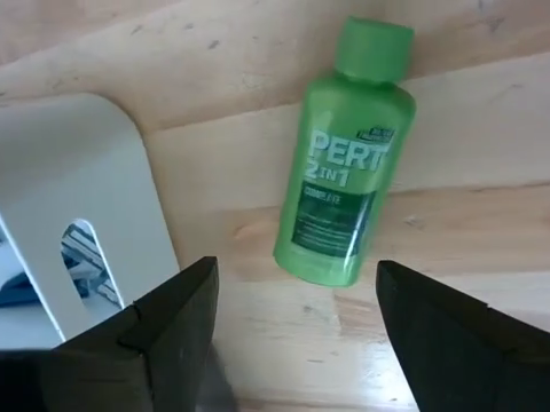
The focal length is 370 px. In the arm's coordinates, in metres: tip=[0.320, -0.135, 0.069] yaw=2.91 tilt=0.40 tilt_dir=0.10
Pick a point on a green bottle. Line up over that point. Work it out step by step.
Green bottle: pixel (345, 153)
Spot straight below the gripper: (325, 223)
Error right in the picture ≈ 0.005 m
Error up in the picture ≈ 0.028 m
Picture right, in the arm's axes = (cos(yaw), sin(yaw)) = (cos(2.91), sin(2.91)) = (-0.973, 0.230)
Picture up, in the arm's axes = (-sin(yaw), cos(yaw)) = (-0.230, -0.973)
Move = error right × picture right + error up × picture up = 0.005 × (-0.973, 0.230) + 0.028 × (-0.230, -0.973) = (-0.011, -0.026) m
New position = tip + move = (0.320, -0.135) + (-0.011, -0.026) = (0.309, -0.161) m
Length of the move = √((-0.011)² + (-0.026)²) = 0.028 m
Lined up already (within 0.02 m)? 0.028 ≥ 0.02, so no
